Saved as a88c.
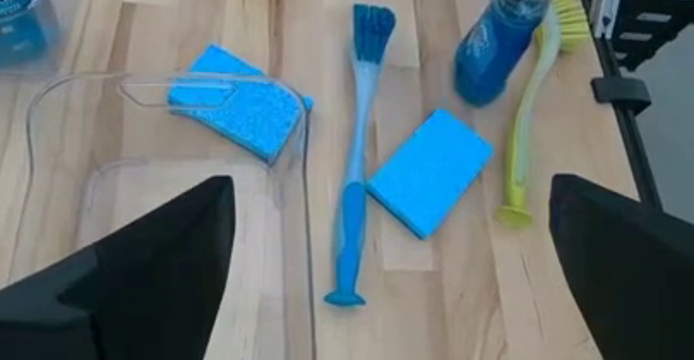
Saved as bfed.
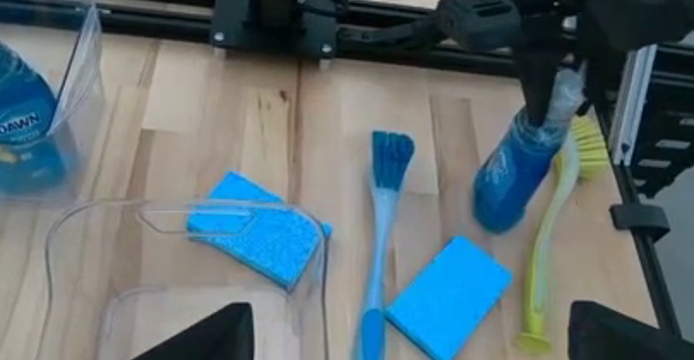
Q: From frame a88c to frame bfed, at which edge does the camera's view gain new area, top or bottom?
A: Top.
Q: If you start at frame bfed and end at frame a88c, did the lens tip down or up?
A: Down.
